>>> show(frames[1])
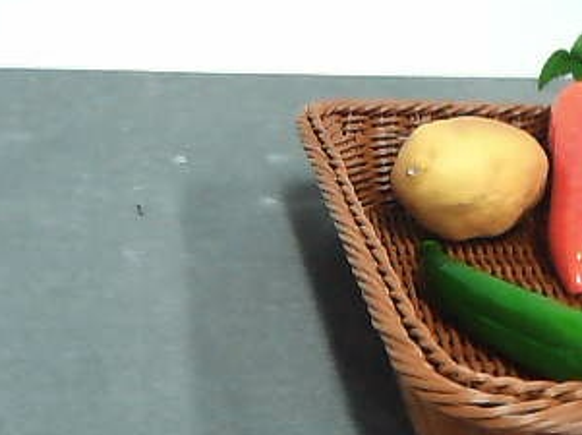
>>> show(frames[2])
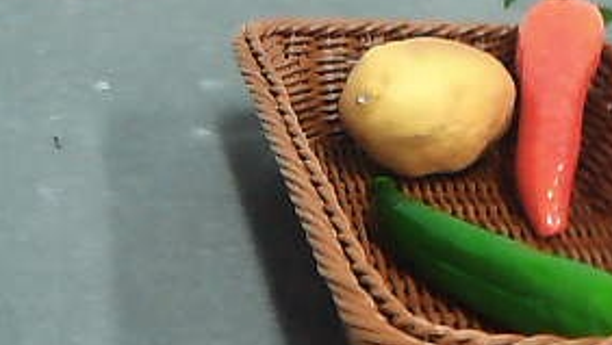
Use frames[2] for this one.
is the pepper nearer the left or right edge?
right
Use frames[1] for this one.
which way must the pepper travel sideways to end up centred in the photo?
left
